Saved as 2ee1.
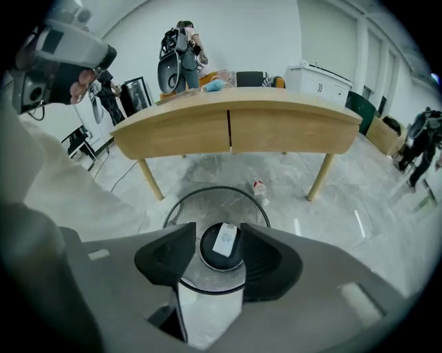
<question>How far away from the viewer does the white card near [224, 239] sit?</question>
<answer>38.1 centimeters.</answer>
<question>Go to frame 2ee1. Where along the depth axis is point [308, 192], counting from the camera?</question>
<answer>49.3 centimeters.</answer>
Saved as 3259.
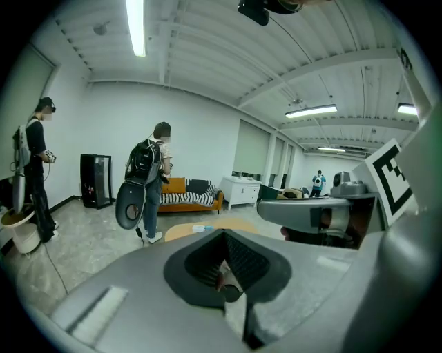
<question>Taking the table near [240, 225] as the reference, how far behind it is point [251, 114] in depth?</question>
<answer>145.1 centimeters.</answer>
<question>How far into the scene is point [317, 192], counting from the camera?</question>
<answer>381.8 centimeters.</answer>
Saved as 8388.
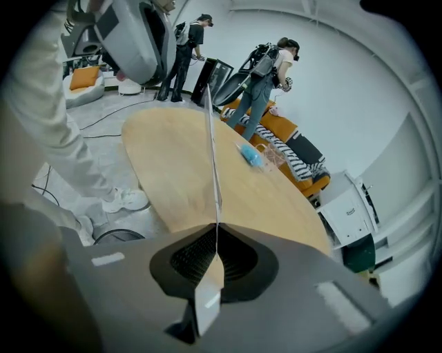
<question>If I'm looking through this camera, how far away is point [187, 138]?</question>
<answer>32.2 centimeters.</answer>
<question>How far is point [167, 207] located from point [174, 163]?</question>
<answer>11.1 centimeters.</answer>
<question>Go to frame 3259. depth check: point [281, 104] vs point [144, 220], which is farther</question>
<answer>Point [281, 104].</answer>
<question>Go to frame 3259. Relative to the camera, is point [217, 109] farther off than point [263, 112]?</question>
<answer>Nope.</answer>
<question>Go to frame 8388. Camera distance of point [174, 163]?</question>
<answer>23.7 centimeters.</answer>
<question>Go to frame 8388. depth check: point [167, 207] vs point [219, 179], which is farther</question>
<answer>Point [219, 179].</answer>
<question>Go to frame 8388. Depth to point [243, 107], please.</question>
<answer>110.8 centimeters.</answer>
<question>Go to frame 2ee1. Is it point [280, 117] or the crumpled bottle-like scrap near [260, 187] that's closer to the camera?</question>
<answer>Point [280, 117].</answer>
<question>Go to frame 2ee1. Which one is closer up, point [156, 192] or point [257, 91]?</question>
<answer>Point [257, 91].</answer>
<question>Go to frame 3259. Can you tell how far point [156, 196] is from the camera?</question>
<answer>101.5 centimeters.</answer>
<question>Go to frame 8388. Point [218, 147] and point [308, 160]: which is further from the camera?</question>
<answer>Point [308, 160].</answer>
